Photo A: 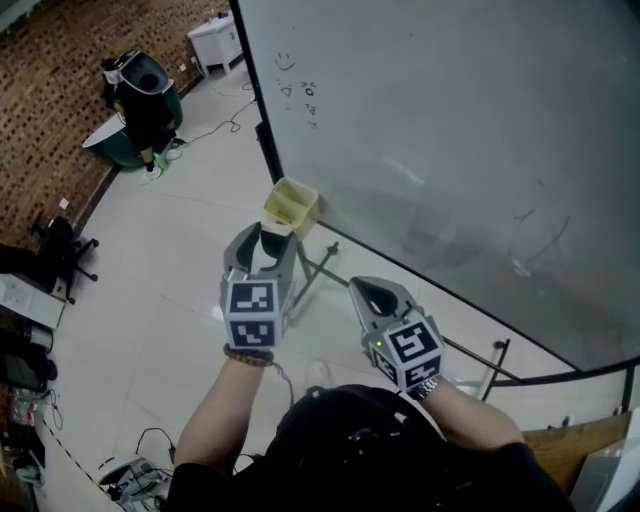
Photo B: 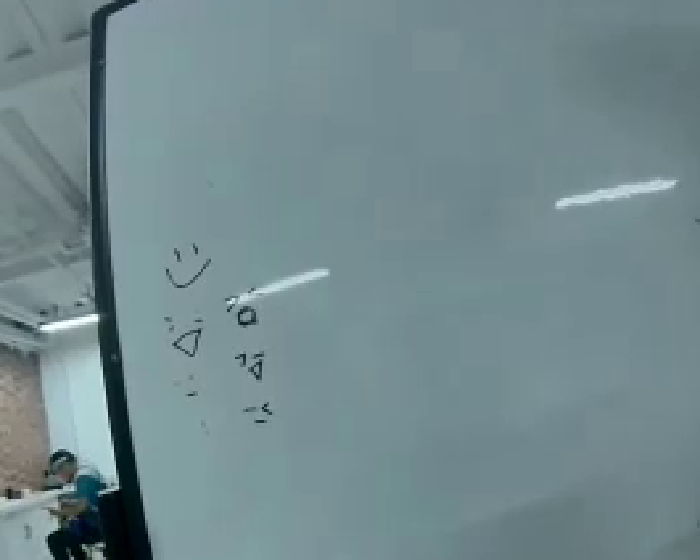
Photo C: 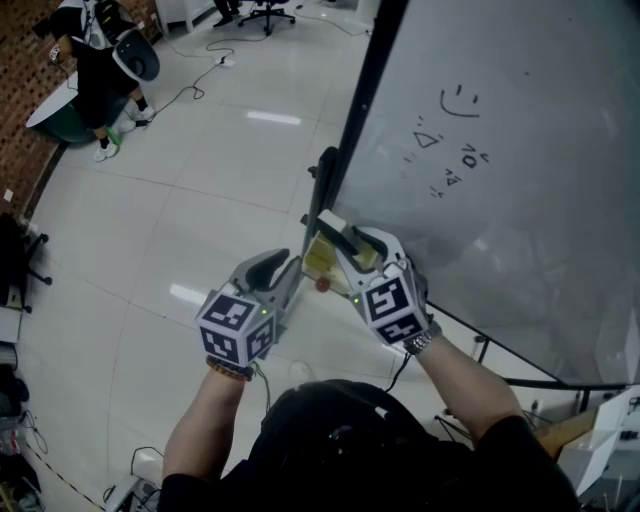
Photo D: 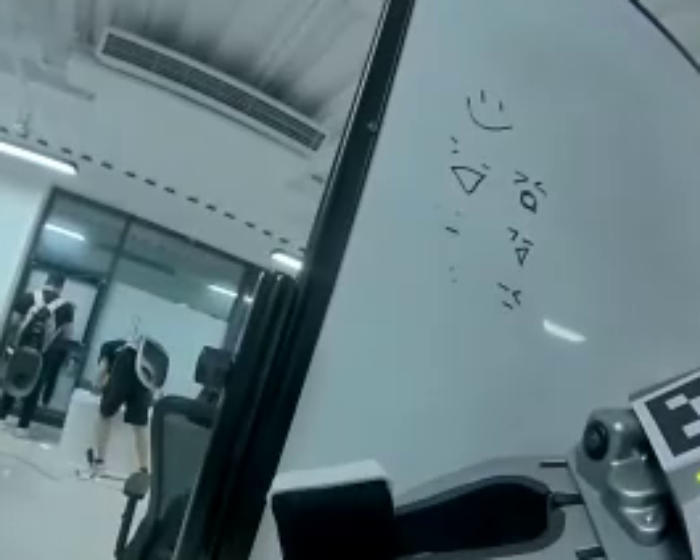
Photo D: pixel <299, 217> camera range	3590mm.
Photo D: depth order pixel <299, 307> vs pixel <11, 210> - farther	Pixel <11, 210>.
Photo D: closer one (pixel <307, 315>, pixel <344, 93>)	Pixel <307, 315>.
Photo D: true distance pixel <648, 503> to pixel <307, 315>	184mm.
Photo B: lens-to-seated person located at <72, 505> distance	2289mm.
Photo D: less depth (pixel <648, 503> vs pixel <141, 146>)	Pixel <648, 503>.
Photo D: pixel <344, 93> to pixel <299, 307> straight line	2683mm.
